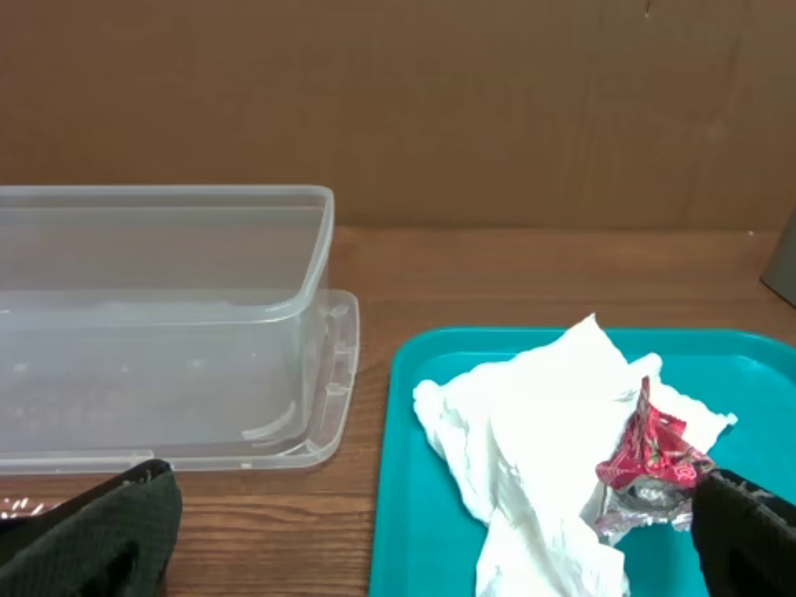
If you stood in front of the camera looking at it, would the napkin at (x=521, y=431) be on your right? no
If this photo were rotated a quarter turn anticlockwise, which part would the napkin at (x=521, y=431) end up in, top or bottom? top
